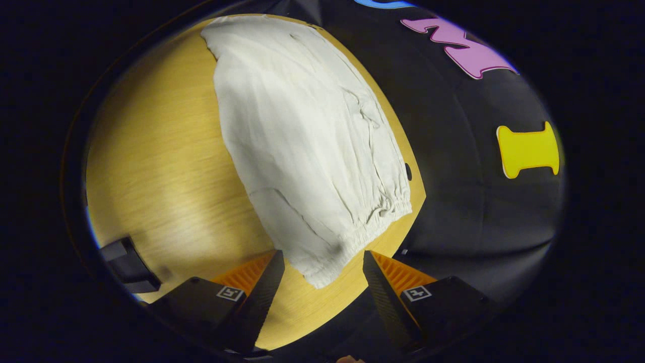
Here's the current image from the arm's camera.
The gathered waist at (373, 222) farther than pixel (220, 149) by?
1: 1.083m
2: 0.231m
3: 0.107m
4: 0.500m
3
Which has the lower depth value, the trousers at (302, 136) or pixel (239, 157)?
1: pixel (239, 157)
2: the trousers at (302, 136)
1
which of pixel (417, 131) and pixel (339, 200) does the camera see from farther away
1: pixel (417, 131)
2: pixel (339, 200)
1
